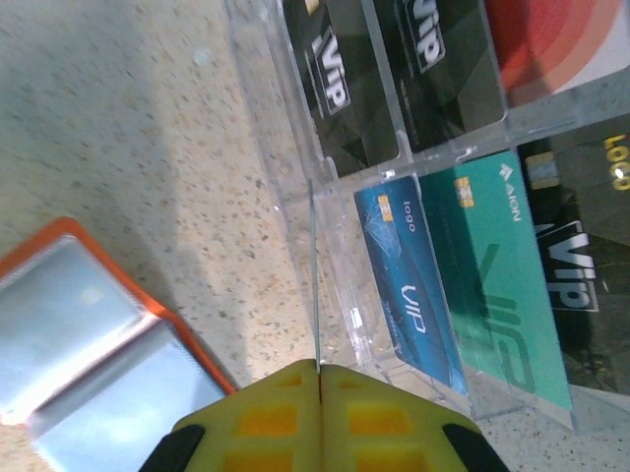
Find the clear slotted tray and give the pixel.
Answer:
[295, 167]

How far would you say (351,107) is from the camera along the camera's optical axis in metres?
0.155

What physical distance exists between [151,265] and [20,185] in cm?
8.0

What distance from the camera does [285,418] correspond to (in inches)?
2.77

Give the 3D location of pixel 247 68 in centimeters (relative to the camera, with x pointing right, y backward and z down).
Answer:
(-3.7, -20.4, -9.1)

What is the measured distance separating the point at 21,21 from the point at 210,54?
9.7cm

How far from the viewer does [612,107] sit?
0.347ft

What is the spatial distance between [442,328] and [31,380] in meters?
0.202

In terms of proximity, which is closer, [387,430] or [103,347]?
[387,430]

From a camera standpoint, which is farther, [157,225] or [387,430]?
[157,225]

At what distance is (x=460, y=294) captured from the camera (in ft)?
0.524

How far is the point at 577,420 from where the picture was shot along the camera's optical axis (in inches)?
4.93

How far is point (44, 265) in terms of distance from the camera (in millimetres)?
181

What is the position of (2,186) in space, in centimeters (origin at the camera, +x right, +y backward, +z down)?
(-16.6, -20.2, -2.8)

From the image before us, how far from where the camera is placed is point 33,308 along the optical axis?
185 mm

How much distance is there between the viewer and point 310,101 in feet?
0.591

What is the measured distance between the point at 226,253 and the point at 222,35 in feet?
0.379

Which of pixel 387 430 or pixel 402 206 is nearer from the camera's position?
pixel 387 430

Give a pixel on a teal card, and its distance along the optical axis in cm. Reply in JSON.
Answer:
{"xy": [503, 284], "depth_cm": 13.4}

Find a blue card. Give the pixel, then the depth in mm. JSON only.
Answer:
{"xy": [409, 280], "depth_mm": 159}

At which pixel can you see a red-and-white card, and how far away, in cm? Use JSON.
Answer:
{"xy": [551, 39], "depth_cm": 11.4}

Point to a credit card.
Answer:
[315,274]
